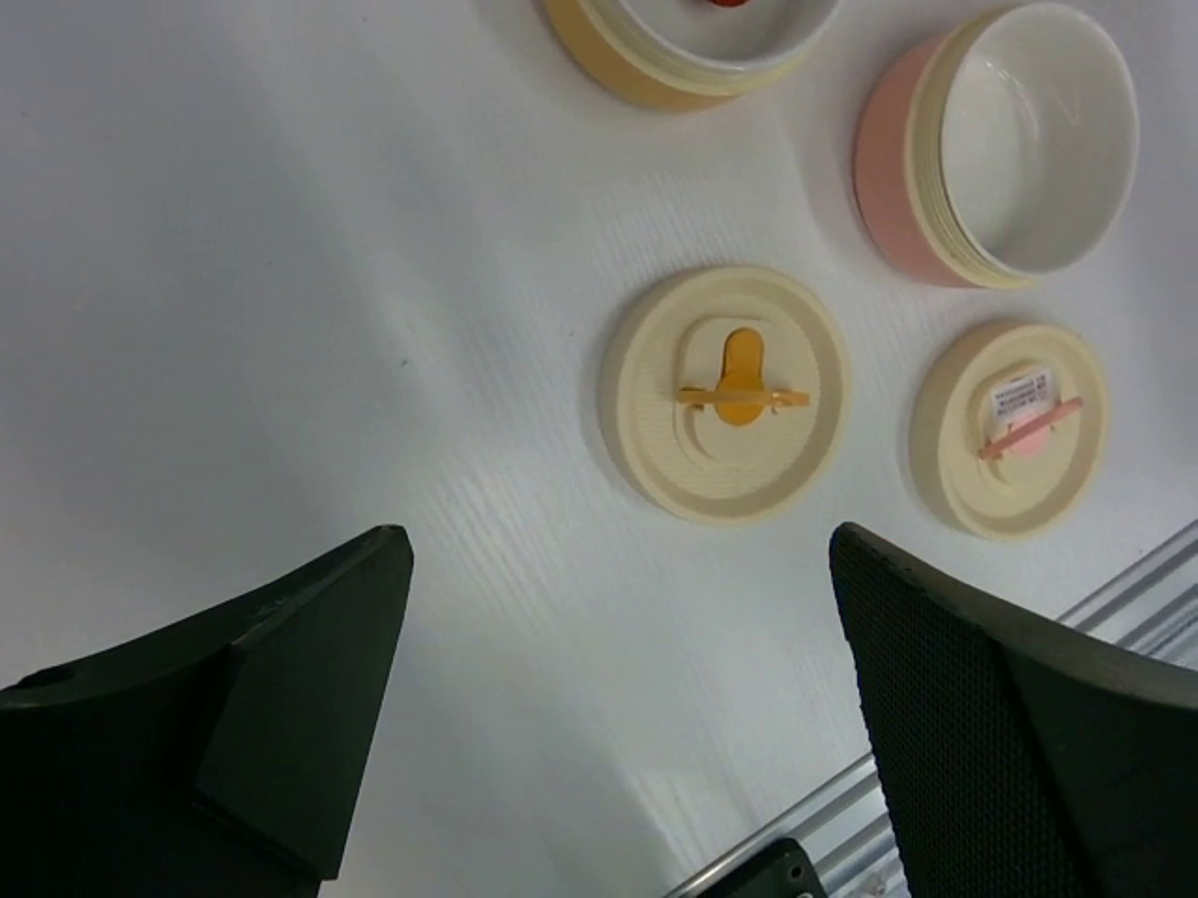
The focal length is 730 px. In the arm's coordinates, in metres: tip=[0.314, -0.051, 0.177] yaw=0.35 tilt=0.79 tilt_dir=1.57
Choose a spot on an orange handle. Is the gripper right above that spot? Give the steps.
Orange handle: at (727, 395)
Where the gripper would land: (491, 444)
Offset right in the picture ≈ 0.089 m
Offset up in the picture ≈ 0.020 m
Picture right, in the arm's axes = (cos(yaw), sin(yaw)) = (cos(0.35), sin(0.35)) = (0.939, 0.343)
Picture up, in the arm's axes = (-sin(yaw), cos(yaw)) = (-0.343, 0.939)
Move = offset right × picture right + offset up × picture up = 0.089 × (0.939, 0.343) + 0.020 × (-0.343, 0.939) = (0.077, 0.049) m
New position = tip + move = (0.314, -0.051) + (0.077, 0.049) = (0.391, -0.002) m
Length of the move = √(0.077² + 0.049²) = 0.091 m
Lined up (within 0.02 m)? 0.091 ≥ 0.02, so no
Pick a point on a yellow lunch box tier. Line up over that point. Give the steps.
Yellow lunch box tier: at (659, 70)
Where the gripper would land: (491, 444)
Offset right in the picture ≈ 0.056 m
Offset up in the picture ≈ 0.135 m
Picture right, in the arm's axes = (cos(yaw), sin(yaw)) = (cos(0.35), sin(0.35)) = (0.939, 0.343)
Picture up, in the arm's axes = (-sin(yaw), cos(yaw)) = (-0.343, 0.939)
Move = offset right × picture right + offset up × picture up = 0.056 × (0.939, 0.343) + 0.135 × (-0.343, 0.939) = (0.006, 0.146) m
New position = tip + move = (0.314, -0.051) + (0.006, 0.146) = (0.320, 0.095) m
Length of the move = √(0.006² + 0.146²) = 0.146 m
Lined up before moving (within 0.02 m)? 0.146 ≥ 0.02, so no
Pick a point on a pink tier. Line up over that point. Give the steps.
Pink tier: at (890, 169)
Where the gripper would land: (491, 444)
Offset right in the picture ≈ 0.167 m
Offset up in the picture ≈ 0.114 m
Picture right, in the arm's axes = (cos(yaw), sin(yaw)) = (cos(0.35), sin(0.35)) = (0.939, 0.343)
Picture up, in the arm's axes = (-sin(yaw), cos(yaw)) = (-0.343, 0.939)
Move = offset right × picture right + offset up × picture up = 0.167 × (0.939, 0.343) + 0.114 × (-0.343, 0.939) = (0.118, 0.164) m
New position = tip + move = (0.314, -0.051) + (0.118, 0.164) = (0.432, 0.113) m
Length of the move = √(0.118² + 0.164²) = 0.202 m
Lined up before moving (within 0.02 m)? 0.202 ≥ 0.02, so no
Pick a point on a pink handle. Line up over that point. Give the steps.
Pink handle: at (1041, 423)
Where the gripper would land: (491, 444)
Offset right in the picture ≈ 0.258 m
Offset up in the picture ≈ 0.002 m
Picture right, in the arm's axes = (cos(yaw), sin(yaw)) = (cos(0.35), sin(0.35)) = (0.939, 0.343)
Picture up, in the arm's axes = (-sin(yaw), cos(yaw)) = (-0.343, 0.939)
Move = offset right × picture right + offset up × picture up = 0.258 × (0.939, 0.343) + 0.002 × (-0.343, 0.939) = (0.242, 0.090) m
New position = tip + move = (0.314, -0.051) + (0.242, 0.090) = (0.556, 0.039) m
Length of the move = √(0.242² + 0.090²) = 0.258 m
Lined up before moving (within 0.02 m)? 0.258 ≥ 0.02, so no
